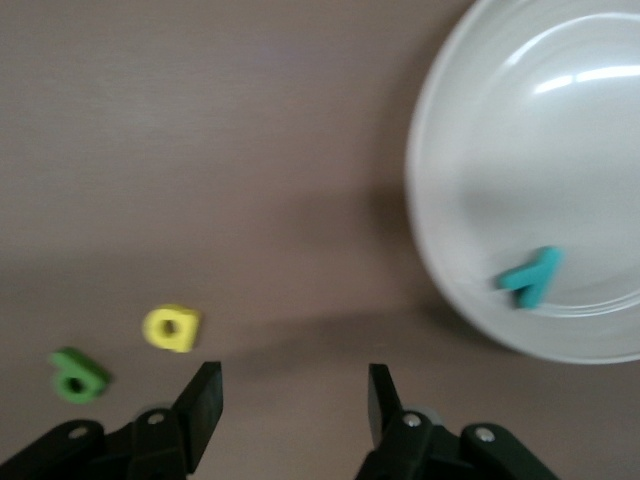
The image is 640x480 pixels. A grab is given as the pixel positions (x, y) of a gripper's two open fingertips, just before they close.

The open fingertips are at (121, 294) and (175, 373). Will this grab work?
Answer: No

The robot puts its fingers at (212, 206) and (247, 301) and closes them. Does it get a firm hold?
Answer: No

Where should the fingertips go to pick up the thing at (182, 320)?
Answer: [[134, 314], [215, 336]]

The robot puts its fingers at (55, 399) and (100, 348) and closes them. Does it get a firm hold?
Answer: Yes

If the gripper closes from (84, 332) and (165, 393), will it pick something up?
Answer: No

